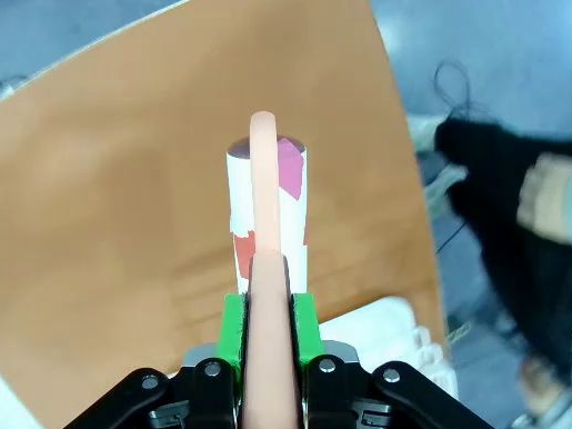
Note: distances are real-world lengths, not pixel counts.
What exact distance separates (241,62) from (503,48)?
3.939ft

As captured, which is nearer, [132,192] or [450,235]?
[132,192]

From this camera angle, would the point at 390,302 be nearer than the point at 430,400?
No

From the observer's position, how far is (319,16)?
1.127 ft

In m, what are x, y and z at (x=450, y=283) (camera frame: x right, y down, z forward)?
(0.642, 0.269, 1.469)

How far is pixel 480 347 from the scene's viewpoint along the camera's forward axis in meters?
1.617

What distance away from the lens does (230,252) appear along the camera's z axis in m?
0.410

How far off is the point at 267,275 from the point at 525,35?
1.455m

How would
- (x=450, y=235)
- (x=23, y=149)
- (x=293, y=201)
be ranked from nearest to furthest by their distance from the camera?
1. (x=293, y=201)
2. (x=23, y=149)
3. (x=450, y=235)

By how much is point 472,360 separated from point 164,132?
177.8cm

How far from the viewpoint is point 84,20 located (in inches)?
38.34

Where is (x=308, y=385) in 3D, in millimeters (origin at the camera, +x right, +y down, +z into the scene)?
(7, 47, 105)

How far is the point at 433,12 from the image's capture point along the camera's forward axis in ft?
3.607

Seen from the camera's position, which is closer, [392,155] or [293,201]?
[293,201]

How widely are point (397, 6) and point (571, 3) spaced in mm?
780

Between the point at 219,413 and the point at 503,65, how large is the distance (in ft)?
4.715

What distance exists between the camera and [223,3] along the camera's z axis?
0.329 metres

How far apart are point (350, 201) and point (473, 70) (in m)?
1.050

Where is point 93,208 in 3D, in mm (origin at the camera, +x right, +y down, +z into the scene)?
(-194, -6, 376)

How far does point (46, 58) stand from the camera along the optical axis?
38.67 inches

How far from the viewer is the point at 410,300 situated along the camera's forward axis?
0.462 m

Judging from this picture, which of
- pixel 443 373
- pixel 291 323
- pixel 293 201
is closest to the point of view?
pixel 291 323

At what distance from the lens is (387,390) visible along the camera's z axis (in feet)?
0.335
